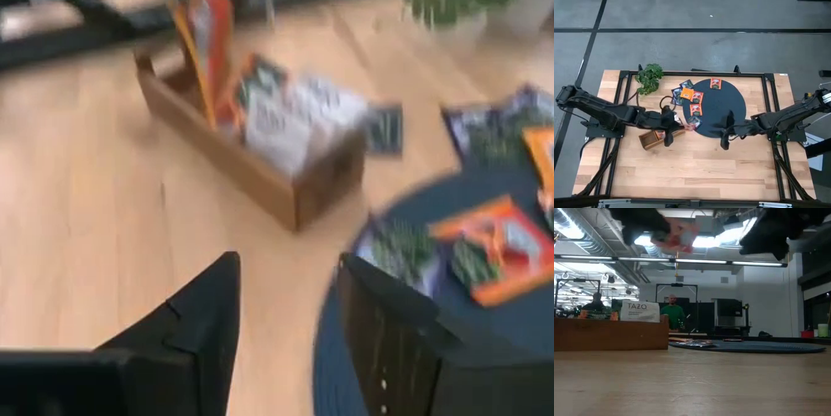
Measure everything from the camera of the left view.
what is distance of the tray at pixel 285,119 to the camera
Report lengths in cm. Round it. approx. 31 centimetres
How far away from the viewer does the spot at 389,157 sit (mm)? approx. 375 millimetres
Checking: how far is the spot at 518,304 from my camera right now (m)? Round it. approx. 0.28 metres
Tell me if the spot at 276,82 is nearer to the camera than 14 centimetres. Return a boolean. false
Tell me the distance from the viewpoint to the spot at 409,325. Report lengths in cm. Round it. approx. 7 centimetres
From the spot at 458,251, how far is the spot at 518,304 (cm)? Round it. approx. 5 centimetres
